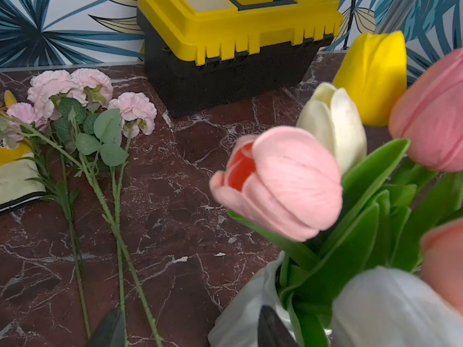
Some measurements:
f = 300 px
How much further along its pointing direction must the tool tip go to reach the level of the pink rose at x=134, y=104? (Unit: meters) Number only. 0.399
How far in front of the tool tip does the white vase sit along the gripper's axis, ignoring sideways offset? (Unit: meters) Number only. 0.097
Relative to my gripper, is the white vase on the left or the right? right
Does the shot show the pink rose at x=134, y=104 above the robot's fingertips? yes
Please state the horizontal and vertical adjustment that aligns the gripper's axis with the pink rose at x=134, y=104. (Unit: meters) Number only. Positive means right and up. [-0.088, -0.070]
